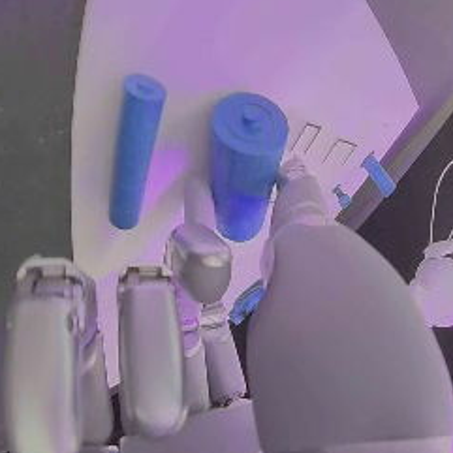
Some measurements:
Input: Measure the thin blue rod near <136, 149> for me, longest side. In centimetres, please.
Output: Somewhere around 4.9 centimetres.
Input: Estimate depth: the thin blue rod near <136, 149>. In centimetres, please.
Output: Estimated at 7.7 centimetres.
